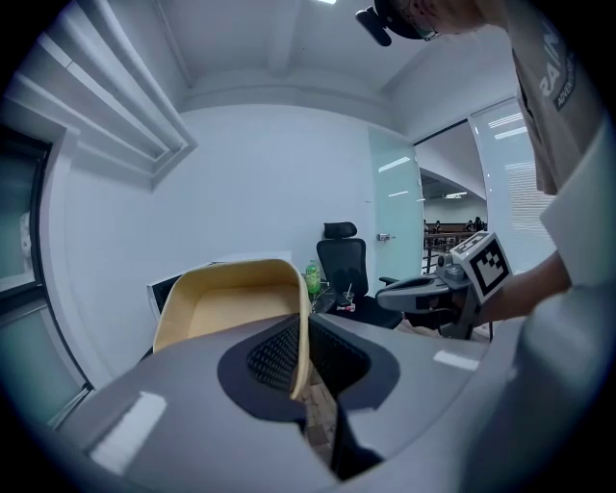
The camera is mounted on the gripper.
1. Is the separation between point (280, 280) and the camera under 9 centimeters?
Nope.
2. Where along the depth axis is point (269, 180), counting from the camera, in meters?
Around 1.294 meters.
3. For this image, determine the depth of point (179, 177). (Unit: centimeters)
Around 108.1 centimeters.
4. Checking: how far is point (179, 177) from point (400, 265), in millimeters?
Around 2754 millimeters.
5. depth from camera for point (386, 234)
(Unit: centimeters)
Around 155.1 centimeters.
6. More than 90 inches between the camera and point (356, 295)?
Nope.
